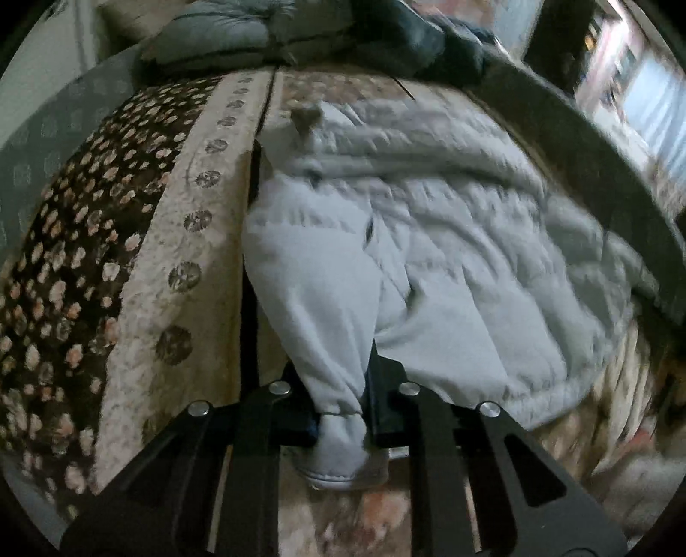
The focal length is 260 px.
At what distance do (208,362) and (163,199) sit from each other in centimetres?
28.8

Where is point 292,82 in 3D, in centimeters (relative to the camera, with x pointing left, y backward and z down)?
(14.9, -62.2, -57.9)

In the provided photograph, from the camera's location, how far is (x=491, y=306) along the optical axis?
0.206 m

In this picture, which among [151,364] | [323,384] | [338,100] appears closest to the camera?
[323,384]

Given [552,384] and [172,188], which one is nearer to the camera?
[552,384]

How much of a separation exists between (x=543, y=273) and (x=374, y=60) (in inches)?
35.48

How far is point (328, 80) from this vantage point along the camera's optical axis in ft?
2.128

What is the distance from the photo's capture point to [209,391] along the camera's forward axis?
207 millimetres

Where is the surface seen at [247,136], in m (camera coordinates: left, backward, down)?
(0.189, -0.445, -0.278)

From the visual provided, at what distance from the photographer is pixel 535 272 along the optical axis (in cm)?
24.2

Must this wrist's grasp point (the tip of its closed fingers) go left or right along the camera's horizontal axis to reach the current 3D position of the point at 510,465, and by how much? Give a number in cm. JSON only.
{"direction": "right", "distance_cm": 4.2}

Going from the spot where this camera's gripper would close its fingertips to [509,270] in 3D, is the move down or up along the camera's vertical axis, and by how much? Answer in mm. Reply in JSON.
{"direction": "up", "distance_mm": 41}

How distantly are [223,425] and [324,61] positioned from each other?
3.519 feet

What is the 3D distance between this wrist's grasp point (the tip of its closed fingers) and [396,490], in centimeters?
14.3

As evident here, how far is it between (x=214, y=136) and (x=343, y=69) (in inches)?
24.60

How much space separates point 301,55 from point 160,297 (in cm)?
92.6

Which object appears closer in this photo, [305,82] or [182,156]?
[182,156]

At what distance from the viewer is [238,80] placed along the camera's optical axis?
0.626 m

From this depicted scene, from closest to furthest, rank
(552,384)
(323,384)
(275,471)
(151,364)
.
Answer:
(275,471), (323,384), (552,384), (151,364)

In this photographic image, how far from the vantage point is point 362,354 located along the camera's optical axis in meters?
0.092

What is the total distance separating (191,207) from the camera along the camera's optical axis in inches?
13.18

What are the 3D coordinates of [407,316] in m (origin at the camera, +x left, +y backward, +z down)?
(-0.045, -0.177, 0.028)

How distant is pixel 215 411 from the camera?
0.227ft

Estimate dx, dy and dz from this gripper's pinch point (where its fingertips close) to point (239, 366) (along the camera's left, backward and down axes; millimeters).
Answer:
(96, -95, 50)

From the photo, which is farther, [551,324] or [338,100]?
[338,100]

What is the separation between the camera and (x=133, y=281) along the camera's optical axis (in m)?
0.254

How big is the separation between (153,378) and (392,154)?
352mm
